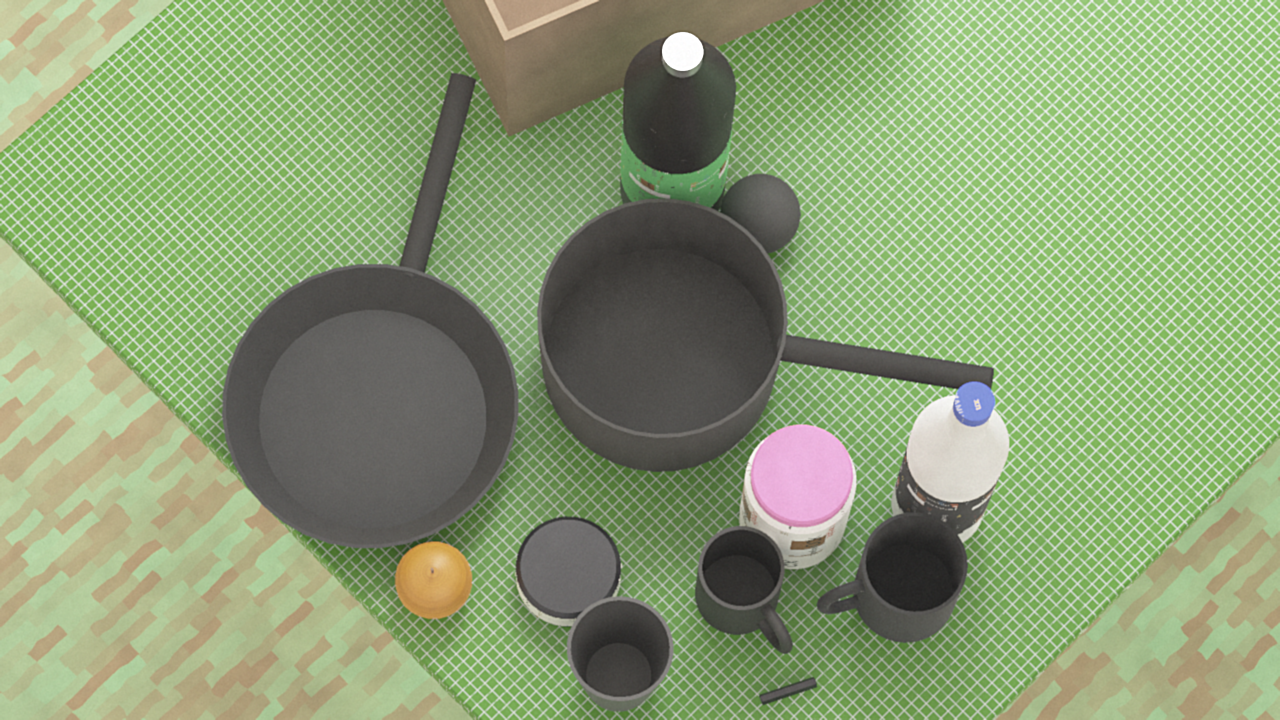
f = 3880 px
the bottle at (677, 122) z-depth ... 9.8 ft
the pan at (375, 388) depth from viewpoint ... 10.4 ft
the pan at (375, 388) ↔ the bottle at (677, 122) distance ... 1.2 ft
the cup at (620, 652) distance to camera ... 10.2 ft
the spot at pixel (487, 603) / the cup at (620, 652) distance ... 0.4 ft
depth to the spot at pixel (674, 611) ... 10.3 ft
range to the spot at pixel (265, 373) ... 10.4 ft
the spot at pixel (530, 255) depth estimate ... 10.6 ft
